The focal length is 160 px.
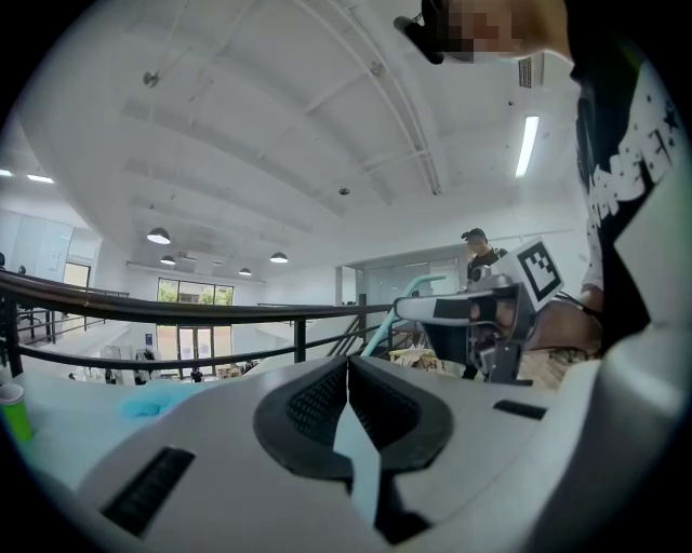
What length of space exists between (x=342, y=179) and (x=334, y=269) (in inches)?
105.14

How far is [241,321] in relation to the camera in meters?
0.662

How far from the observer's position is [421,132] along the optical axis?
186.5cm

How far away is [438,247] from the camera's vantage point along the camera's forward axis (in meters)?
3.416

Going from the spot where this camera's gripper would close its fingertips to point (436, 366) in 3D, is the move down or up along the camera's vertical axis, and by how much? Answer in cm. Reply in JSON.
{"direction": "down", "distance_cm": 62.3}

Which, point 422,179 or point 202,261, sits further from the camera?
point 202,261

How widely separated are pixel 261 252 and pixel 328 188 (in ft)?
14.396

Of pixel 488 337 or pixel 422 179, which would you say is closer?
pixel 488 337

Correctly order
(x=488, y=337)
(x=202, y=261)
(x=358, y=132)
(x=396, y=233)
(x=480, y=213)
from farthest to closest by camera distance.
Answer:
(x=202, y=261)
(x=396, y=233)
(x=480, y=213)
(x=358, y=132)
(x=488, y=337)

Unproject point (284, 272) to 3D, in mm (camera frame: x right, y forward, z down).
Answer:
(-2604, 6685, -114)

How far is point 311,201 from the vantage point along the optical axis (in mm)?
4288

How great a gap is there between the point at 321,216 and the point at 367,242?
1781mm

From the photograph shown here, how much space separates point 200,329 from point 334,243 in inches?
304.51

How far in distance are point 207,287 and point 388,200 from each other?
7.593 m

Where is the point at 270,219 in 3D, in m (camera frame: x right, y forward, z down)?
(-2.400, 4.791, -1.773)

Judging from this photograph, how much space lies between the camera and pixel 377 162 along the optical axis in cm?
290.7

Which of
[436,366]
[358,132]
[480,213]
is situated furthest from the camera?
[480,213]

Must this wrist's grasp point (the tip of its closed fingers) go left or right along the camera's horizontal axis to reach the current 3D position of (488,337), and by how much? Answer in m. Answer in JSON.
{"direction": "right", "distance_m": 0.137}

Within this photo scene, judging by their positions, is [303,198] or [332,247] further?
[332,247]

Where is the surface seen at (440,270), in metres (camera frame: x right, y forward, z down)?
(3.009, 4.818, -0.156)

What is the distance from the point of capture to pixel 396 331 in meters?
2.047

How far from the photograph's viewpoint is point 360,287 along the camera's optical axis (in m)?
6.183

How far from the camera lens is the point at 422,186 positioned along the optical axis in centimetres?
341.6

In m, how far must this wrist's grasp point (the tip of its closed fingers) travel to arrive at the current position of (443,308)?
0.098

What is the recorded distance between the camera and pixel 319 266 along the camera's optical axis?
5534mm

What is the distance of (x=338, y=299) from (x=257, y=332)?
4.634 m

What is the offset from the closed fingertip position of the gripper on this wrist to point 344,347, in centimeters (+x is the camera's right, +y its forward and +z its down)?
(-5.5, 343.6, 158.6)
